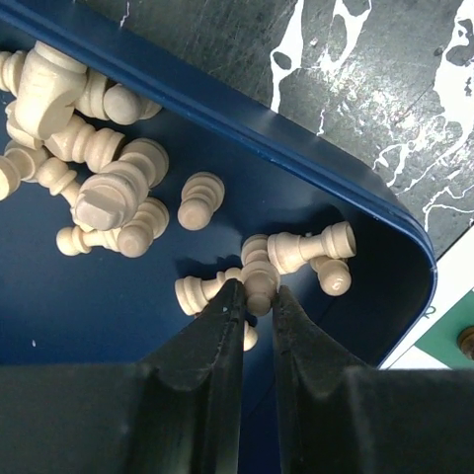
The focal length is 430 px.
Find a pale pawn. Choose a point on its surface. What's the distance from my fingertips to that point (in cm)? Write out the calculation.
Where the fingertips would meet: at (258, 292), depth ≈ 14.9 cm
Pale pawn: at (291, 249), depth ≈ 16.0 cm
Ahead = object depth − fingertip depth = 16.0 − 14.9 = 1.1 cm
Right of the fingertips ≈ 1.2 cm
Down from the fingertips ≈ -1.5 cm
Straight-line distance = √(ahead² + right² + down²) = √(1.1² + 1.2² + (-1.5)²) = 2.2 cm
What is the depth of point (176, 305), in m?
0.189
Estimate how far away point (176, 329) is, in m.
0.194
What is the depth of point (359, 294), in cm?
16.2
